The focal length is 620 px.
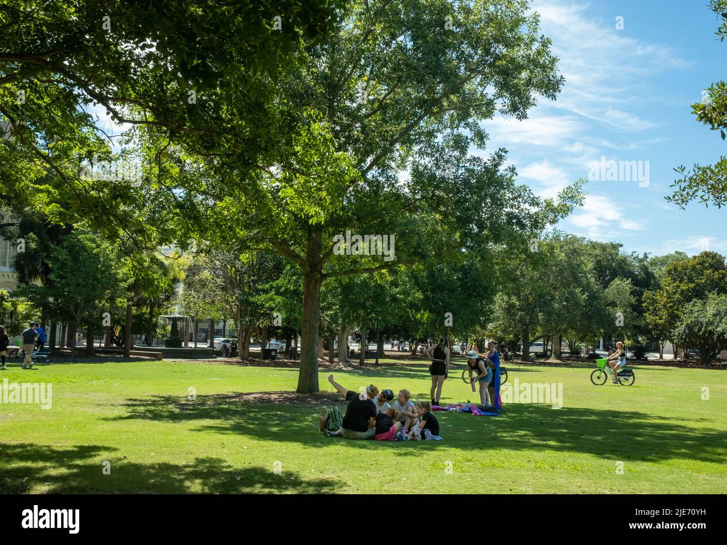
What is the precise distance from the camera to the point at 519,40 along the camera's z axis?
18576 millimetres

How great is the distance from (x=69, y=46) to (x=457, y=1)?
43.2 ft

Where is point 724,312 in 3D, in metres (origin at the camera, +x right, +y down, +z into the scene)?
(34.69, 3.81, 59.42)

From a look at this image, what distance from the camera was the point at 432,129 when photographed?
1989 cm

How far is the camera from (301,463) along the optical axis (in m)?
8.97

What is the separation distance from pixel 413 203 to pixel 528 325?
4682cm

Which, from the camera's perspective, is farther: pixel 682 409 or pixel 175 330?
pixel 175 330

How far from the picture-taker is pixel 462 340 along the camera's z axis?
204 ft

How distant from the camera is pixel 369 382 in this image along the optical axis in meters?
27.7

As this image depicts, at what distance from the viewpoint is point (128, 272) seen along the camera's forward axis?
1530 centimetres

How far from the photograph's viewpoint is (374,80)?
19359 mm

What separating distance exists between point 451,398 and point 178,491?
15128 millimetres

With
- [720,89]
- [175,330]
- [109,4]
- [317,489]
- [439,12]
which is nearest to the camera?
[317,489]

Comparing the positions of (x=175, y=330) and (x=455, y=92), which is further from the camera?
(x=175, y=330)

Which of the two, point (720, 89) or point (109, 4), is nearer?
point (109, 4)

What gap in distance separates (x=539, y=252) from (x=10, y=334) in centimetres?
2973

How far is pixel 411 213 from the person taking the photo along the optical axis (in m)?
19.0

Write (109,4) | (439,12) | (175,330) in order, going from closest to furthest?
(109,4), (439,12), (175,330)

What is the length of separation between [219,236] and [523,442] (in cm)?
888

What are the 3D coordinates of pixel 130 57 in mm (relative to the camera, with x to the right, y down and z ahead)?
(-3796, -3503, 10096)

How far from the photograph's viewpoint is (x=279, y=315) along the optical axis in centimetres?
3935

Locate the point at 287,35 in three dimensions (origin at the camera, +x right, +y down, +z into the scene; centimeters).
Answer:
(-95, -295, 767)
